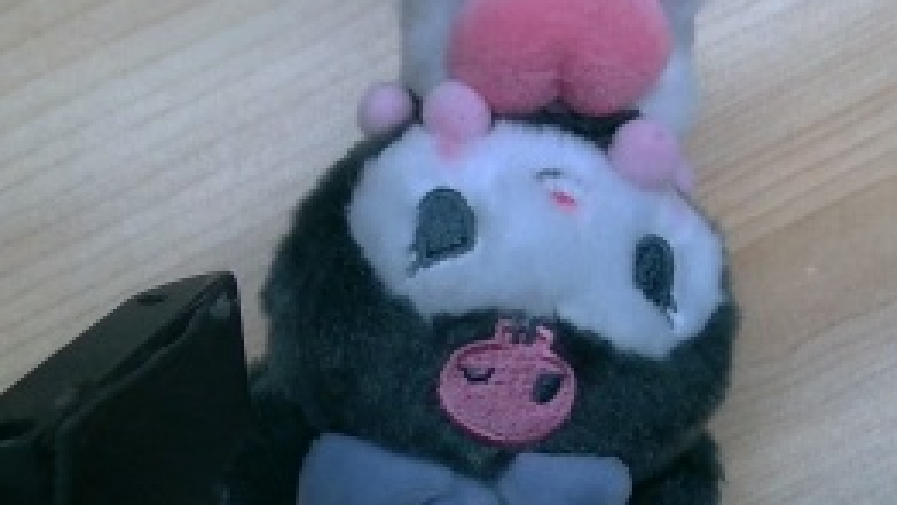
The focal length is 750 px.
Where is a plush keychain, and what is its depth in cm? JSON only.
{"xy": [489, 372], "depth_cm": 10.1}
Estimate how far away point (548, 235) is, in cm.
10.2
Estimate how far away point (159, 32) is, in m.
0.16
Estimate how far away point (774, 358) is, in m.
0.15
